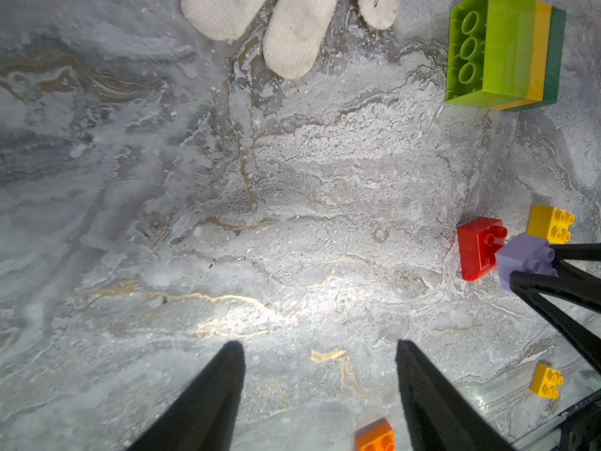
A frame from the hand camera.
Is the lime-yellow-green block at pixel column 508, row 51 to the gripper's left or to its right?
That's right.
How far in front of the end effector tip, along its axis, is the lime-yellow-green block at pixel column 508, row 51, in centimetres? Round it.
14 cm from the fingertips.
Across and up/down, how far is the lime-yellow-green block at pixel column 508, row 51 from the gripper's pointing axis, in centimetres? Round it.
It's 13 cm to the right and 10 cm up.
